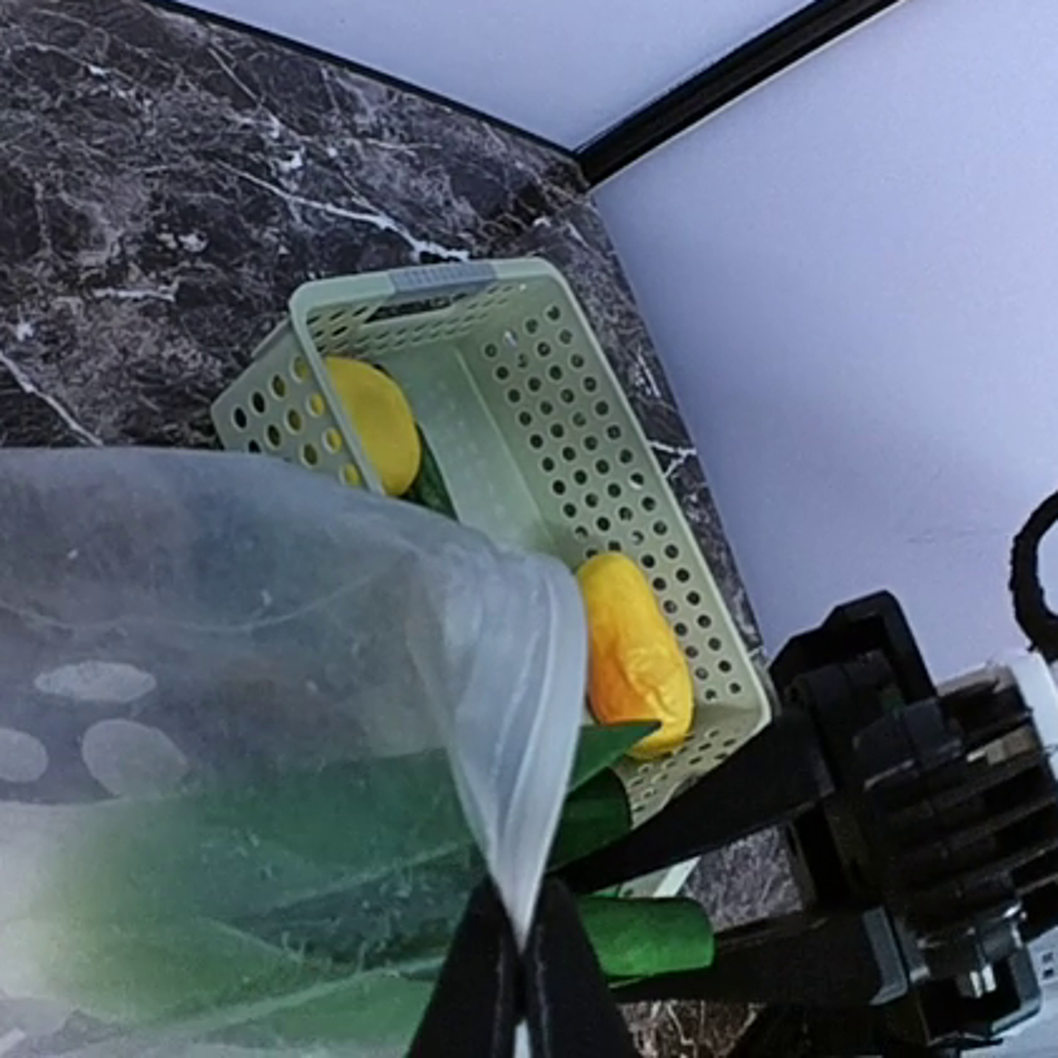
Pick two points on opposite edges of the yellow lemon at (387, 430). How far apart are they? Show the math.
Physical size ≈ 5.8 cm
Edges: (354, 359), (412, 482)
Size in pixels = √((412 − 354)² + (482 − 359)²) = 136 px
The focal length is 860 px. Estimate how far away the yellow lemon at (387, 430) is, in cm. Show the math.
Distance = focal length × physical size / size in pixels = 860 × 5.8 / 136 = 36.7 cm
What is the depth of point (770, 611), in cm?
76.7
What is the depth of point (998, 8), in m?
0.603
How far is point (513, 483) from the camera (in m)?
0.502
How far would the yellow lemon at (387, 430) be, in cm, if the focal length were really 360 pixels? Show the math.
Distance = focal length × physical size / size in pixels = 360 × 5.8 / 136 = 15.4 cm
